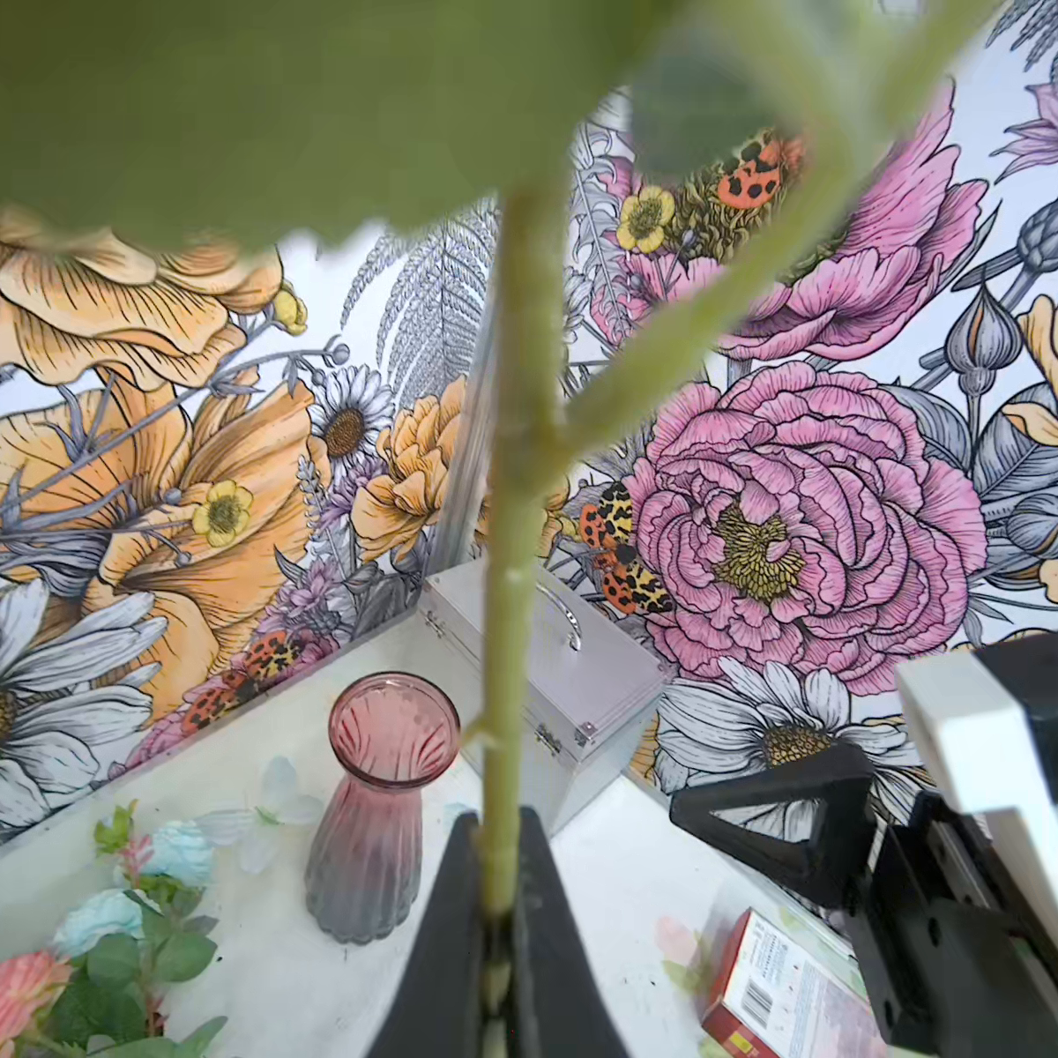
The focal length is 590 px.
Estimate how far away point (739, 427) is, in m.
0.612
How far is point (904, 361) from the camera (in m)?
0.513
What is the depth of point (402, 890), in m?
0.510
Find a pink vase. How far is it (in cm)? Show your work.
Location: (393, 729)
Edge pixels: (361, 942), (403, 673)
Size in pixels = √((403 − 361)² + (942 − 673)²) = 272 px
Physical size ≈ 22.7 cm
Distance from the camera = focal length × physical size / size in pixels = 590 × 22.7 / 272 = 49.2 cm
